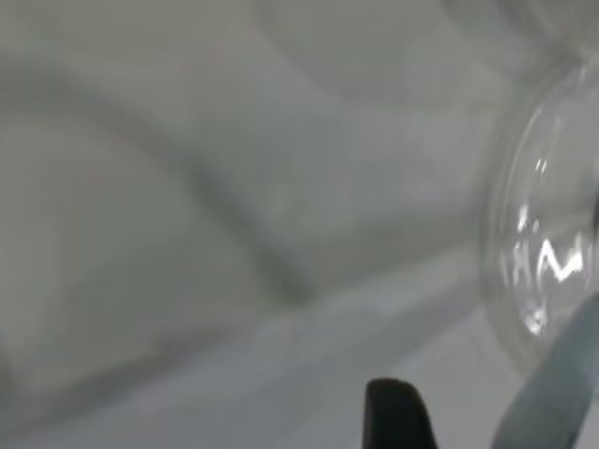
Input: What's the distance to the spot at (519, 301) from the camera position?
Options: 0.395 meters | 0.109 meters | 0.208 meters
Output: 0.208 meters
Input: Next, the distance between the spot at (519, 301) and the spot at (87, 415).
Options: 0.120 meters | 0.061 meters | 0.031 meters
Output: 0.120 meters
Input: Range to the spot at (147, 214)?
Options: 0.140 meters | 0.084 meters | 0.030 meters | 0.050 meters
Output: 0.140 meters
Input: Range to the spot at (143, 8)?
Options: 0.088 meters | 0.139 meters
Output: 0.139 meters
